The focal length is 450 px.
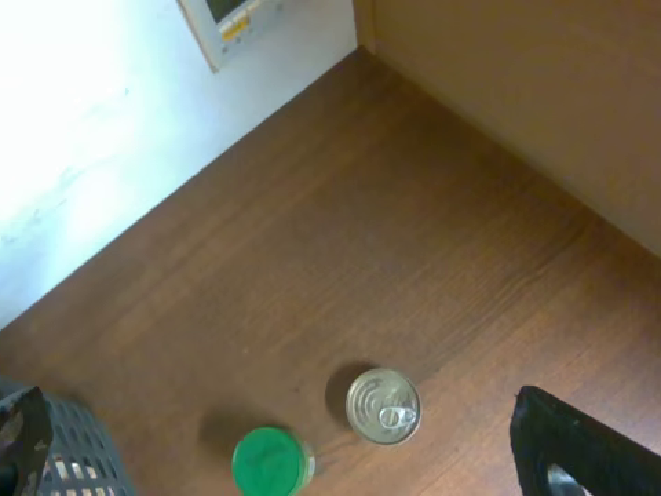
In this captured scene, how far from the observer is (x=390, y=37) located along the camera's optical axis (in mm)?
637

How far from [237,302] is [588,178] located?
431 mm

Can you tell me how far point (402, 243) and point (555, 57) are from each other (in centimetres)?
24.7

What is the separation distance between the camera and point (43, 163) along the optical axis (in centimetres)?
47.3

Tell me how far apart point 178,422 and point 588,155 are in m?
0.545

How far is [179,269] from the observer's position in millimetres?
592

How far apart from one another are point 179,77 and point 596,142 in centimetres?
46.4

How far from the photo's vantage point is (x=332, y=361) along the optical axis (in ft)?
1.706

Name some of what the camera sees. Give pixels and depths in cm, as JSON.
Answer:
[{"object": "green-lidded jar", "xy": [266, 462], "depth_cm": 40.9}, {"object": "tin can", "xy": [382, 405], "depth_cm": 46.6}]

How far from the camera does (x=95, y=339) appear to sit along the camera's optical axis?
568 millimetres

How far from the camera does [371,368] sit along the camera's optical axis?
0.512 m

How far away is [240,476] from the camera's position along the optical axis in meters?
0.407

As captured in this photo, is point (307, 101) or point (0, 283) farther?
point (307, 101)

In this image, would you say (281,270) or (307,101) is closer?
(281,270)

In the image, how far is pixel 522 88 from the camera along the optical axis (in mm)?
507

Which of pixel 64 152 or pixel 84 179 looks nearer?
pixel 64 152

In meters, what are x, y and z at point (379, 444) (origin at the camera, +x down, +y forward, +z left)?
(0.197, 0.455, -0.048)

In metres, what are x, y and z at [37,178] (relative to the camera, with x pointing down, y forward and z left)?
(-0.081, 0.481, 0.338)
